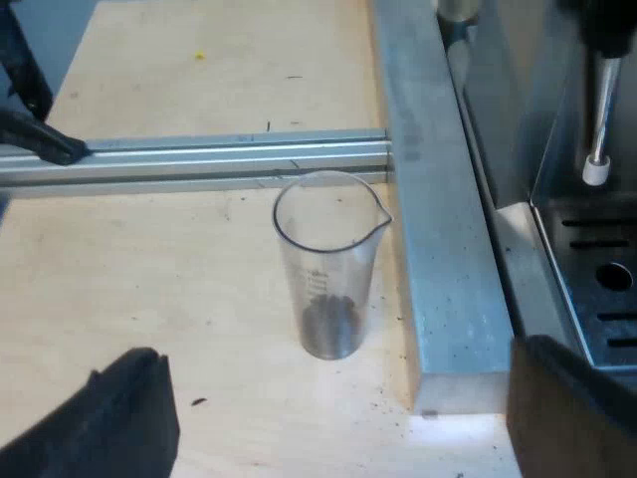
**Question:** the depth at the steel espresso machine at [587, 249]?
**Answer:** ~34.0 cm

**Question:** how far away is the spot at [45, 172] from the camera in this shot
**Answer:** ~43.6 cm

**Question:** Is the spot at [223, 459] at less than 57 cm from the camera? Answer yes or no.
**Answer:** yes

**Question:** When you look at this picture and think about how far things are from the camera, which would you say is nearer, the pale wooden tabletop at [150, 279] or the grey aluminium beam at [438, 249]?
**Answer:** the grey aluminium beam

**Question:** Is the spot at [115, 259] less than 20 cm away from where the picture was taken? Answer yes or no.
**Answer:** no

